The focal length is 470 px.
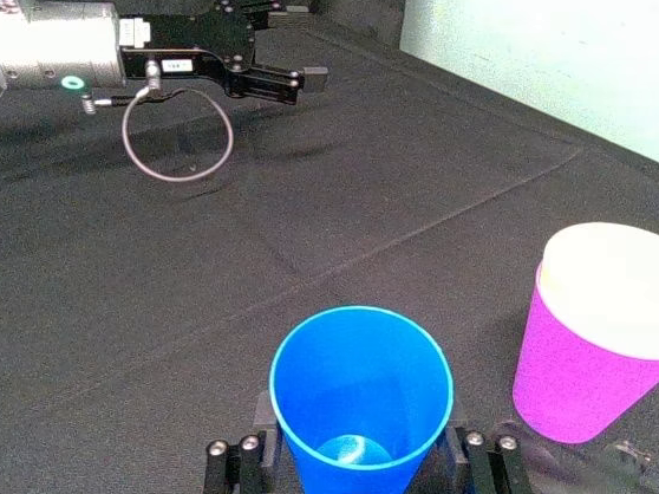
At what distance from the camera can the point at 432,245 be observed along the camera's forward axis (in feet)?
1.108

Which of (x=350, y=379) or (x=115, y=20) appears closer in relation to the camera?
(x=350, y=379)

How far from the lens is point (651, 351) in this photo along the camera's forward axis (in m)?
0.162

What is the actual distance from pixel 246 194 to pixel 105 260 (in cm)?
12.1

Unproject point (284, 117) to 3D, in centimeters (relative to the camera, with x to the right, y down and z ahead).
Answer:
(-4.9, -13.8, 50.1)

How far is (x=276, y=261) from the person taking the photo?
32.6 cm

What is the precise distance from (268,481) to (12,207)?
1.151 feet

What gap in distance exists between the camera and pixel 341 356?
0.185m

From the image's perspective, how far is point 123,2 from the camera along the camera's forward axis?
2.284ft

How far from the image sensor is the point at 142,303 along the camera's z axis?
0.972ft

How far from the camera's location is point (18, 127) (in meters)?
0.490

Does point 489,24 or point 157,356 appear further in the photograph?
point 489,24

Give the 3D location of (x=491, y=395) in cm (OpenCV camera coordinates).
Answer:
(8.6, 7.9, 24.3)

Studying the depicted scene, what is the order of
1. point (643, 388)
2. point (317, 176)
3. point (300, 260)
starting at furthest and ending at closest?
point (317, 176)
point (300, 260)
point (643, 388)

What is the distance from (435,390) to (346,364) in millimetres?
38

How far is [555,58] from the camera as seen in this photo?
75.4 cm

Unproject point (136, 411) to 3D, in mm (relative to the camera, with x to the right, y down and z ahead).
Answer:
(-100, 86, 237)

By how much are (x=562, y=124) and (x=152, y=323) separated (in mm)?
435

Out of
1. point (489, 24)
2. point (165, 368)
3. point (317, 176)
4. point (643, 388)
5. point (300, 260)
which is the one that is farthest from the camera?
point (489, 24)

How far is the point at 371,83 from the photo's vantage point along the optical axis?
1.874ft

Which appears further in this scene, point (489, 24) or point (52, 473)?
point (489, 24)

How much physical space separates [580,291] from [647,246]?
46mm

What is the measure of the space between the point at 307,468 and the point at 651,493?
16.2 cm
